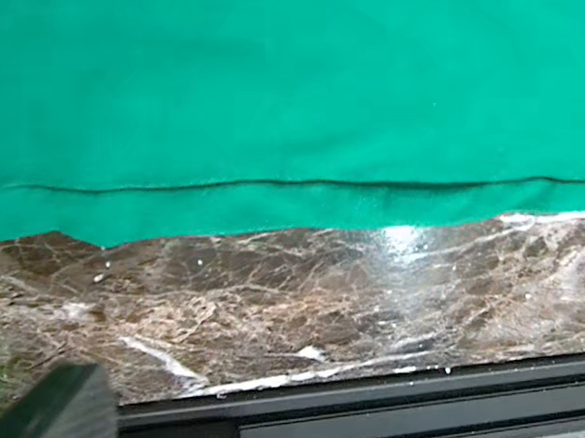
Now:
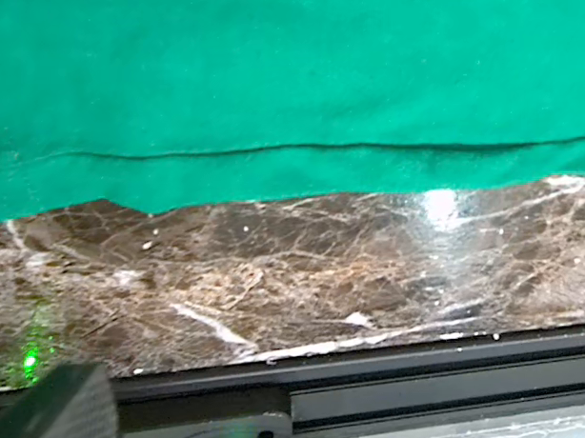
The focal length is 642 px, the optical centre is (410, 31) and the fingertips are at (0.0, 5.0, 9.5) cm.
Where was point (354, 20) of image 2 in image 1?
[315, 61]
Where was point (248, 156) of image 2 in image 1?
[205, 191]
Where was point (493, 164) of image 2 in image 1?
[447, 202]
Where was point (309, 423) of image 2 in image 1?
out of view
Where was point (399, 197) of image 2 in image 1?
[355, 233]
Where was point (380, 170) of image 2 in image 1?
[337, 207]
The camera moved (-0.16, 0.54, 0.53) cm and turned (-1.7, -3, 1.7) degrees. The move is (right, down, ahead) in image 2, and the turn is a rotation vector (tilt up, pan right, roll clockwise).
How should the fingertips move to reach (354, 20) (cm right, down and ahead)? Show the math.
Same point in image 1: (315, 61)
Lens distortion: small, but non-square pixels can throw off triangulation
Depth ≈ 16.1 cm
Right of the camera = (x - centre x) * depth / focal length = (354 - 410) * 16.1 / 642 = -1.4 cm
Down from the camera = (y - centre y) * depth / focal length = (20 - 31) * 16.1 / 642 = -0.3 cm
Offset = (right, down, depth) - fingertips = (-1.4, -0.3, 16.1) - (0.0, 5.0, 9.5) = (-1.4, -5.3, 6.6) cm
Between the fingers? no
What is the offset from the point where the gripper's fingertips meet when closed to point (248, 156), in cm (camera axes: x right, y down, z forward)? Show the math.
Same point in image 1: (205, 191)
Lens distortion: small, but non-square pixels can throw off triangulation
Depth ≈ 17.9 cm
Right of the camera ≈ -4.5 cm
Down from the camera ≈ 3.3 cm
Offset = (right, down, depth) - fingertips = (-4.5, 3.3, 17.9) - (0.0, 5.0, 9.5) = (-4.5, -1.7, 8.4) cm
Between the fingers? no
